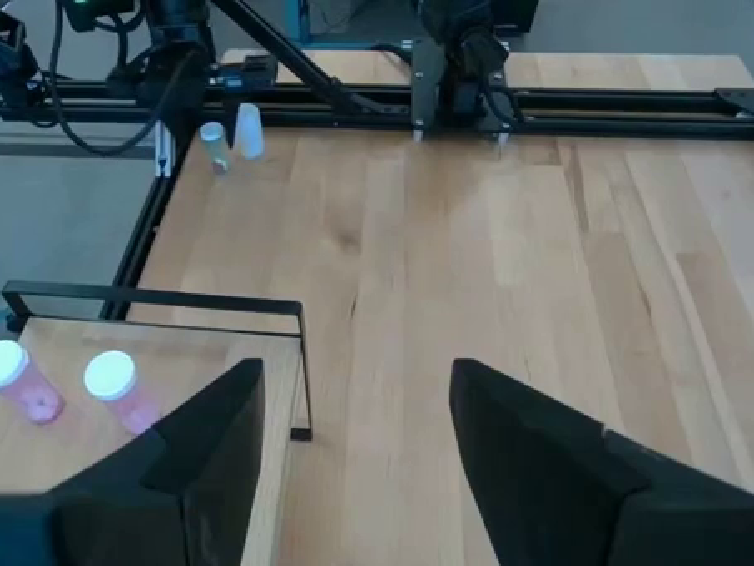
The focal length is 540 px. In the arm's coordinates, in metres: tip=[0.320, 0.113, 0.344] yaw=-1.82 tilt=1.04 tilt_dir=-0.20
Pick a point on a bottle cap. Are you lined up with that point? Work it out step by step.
Bottle cap: at (110, 377)
Where the gripper would land if lowered vertically: below the image
Gap right in the image ≈ -0.125 m
Gap up in the image ≈ 0.088 m
Image right, in the arm's axes = (cos(yaw), sin(yaw)) = (cos(-1.82), sin(-1.82)) = (-0.247, -0.969)
Image up, in the arm's axes = (-sin(yaw), cos(yaw)) = (0.969, -0.247)
Move = gap right * image right + gap up * image up = -0.125 * (-0.247, -0.969) + 0.088 * (0.969, -0.247) = (0.116, 0.099) m
Goal = tip + move = (0.320, 0.113) + (0.116, 0.099) = (0.436, 0.212) m
Length of the move = sqrt(0.116^2 + 0.099^2) = 0.153 m
Lined up (within 0.02 m)? 0.153 >= 0.02, so no
